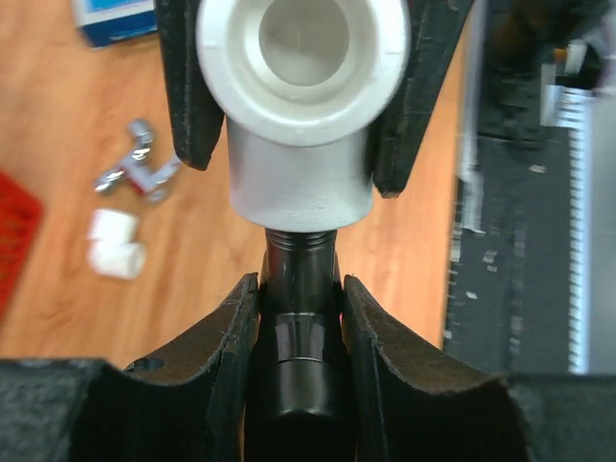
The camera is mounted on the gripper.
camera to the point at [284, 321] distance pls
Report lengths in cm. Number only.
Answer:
11.0
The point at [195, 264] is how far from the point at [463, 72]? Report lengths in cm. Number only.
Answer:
34.8
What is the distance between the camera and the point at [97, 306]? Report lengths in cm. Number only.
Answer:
38.7
